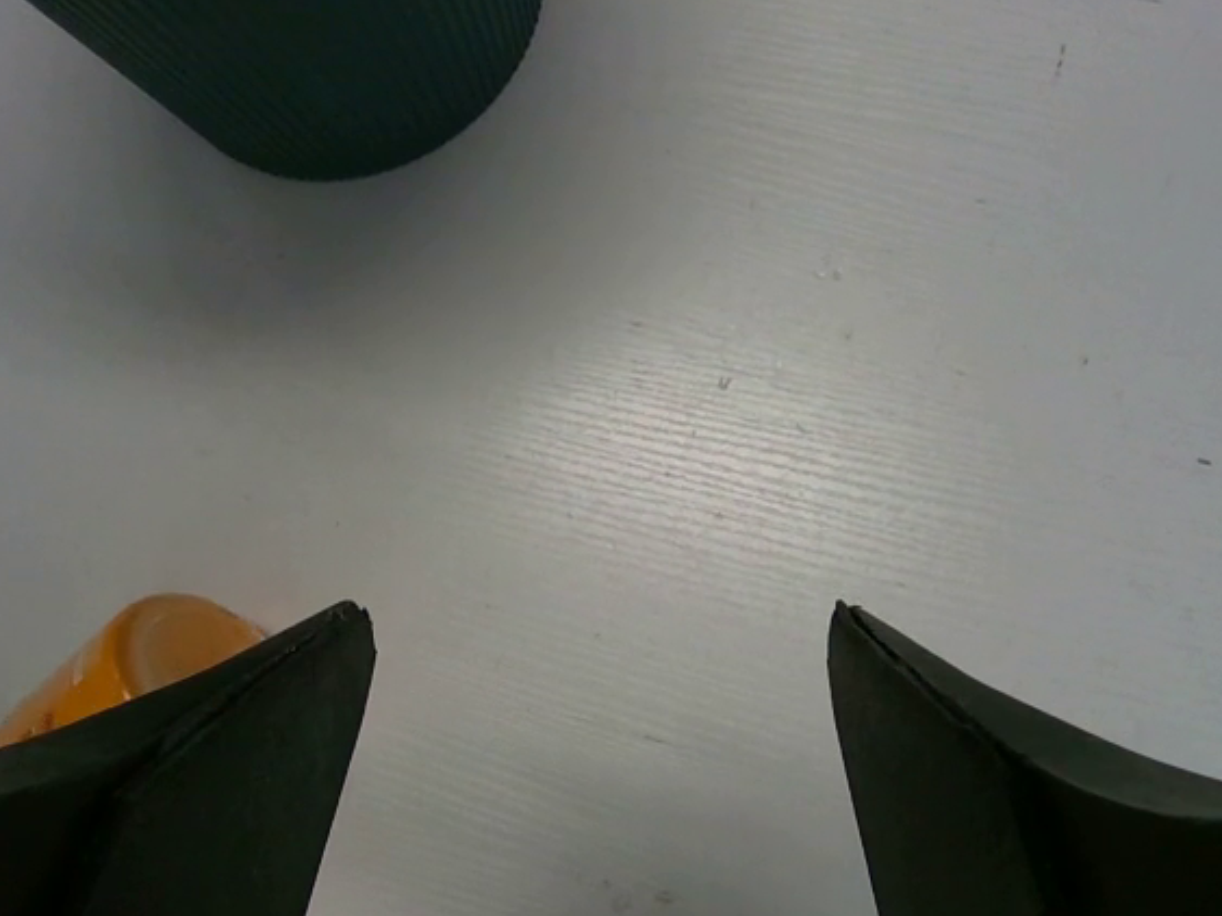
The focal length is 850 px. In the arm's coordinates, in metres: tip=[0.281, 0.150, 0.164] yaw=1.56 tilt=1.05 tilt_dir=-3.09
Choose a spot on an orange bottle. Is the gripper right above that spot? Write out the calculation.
Orange bottle: pixel (168, 637)
Going straight down, the gripper lands at: (664, 645)
Error right in the image: about -0.150 m
Error up in the image: about -0.001 m
Image right, in the arm's axes = (cos(yaw), sin(yaw)) = (cos(1.56), sin(1.56)) = (0.011, 1.000)
Image up, in the arm's axes = (-sin(yaw), cos(yaw)) = (-1.000, 0.011)
Move = error right * image right + error up * image up = -0.150 * (0.011, 1.000) + (-0.001) * (-1.000, 0.011) = (-0.001, -0.150) m
New position = tip + move = (0.281, 0.150) + (-0.001, -0.150) = (0.280, 0.000) m
Distance to move = sqrt((-0.001)^2 + (-0.150)^2) = 0.150 m
Lined up (within 0.02 m)? 0.150 >= 0.02, so no
